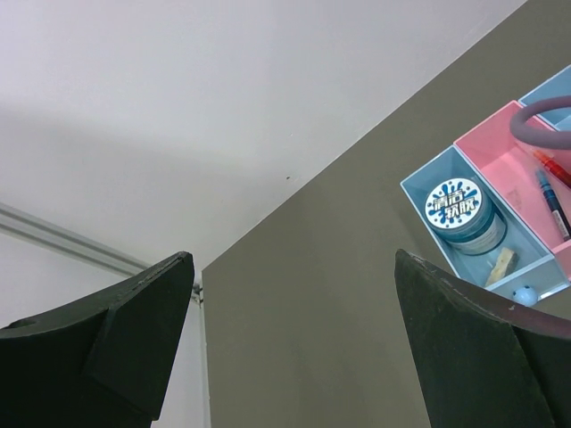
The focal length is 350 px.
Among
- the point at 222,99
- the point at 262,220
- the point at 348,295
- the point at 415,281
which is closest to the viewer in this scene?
the point at 415,281

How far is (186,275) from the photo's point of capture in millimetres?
140

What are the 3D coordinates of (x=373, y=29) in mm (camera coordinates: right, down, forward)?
(120, -265, 496)

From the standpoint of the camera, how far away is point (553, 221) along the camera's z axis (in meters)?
0.35

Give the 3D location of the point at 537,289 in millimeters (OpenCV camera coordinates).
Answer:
(229, 69, 319)

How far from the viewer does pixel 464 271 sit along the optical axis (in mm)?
369

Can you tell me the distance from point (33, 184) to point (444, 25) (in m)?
0.67

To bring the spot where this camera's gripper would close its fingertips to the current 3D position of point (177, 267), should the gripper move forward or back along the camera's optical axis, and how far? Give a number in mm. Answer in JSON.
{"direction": "back", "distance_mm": 18}

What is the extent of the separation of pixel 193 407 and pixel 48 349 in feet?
2.13

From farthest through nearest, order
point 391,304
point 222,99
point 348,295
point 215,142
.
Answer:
point 215,142
point 222,99
point 348,295
point 391,304

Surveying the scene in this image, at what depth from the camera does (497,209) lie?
360 mm

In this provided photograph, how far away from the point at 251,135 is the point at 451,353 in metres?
0.51

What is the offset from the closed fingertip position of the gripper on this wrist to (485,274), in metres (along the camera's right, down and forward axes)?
(0.211, 0.045, 0.224)

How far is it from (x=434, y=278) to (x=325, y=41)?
467 millimetres

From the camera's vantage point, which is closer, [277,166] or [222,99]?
[222,99]

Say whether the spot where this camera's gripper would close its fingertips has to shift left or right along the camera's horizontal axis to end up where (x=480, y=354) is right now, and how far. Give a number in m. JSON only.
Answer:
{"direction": "right", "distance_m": 0.043}

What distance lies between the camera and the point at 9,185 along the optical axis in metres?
0.53

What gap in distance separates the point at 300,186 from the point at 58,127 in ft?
1.30

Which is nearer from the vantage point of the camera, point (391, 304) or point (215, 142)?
point (391, 304)

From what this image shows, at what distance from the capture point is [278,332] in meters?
0.54

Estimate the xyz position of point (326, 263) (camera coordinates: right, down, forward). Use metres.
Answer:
(0.056, 0.075, 0.538)

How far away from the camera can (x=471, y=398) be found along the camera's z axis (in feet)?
0.28

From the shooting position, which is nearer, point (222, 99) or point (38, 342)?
point (38, 342)

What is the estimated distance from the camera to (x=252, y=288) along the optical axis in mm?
625

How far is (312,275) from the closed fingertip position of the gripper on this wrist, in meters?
0.40

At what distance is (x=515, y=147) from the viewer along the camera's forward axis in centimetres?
41.6

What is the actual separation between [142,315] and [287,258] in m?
0.50
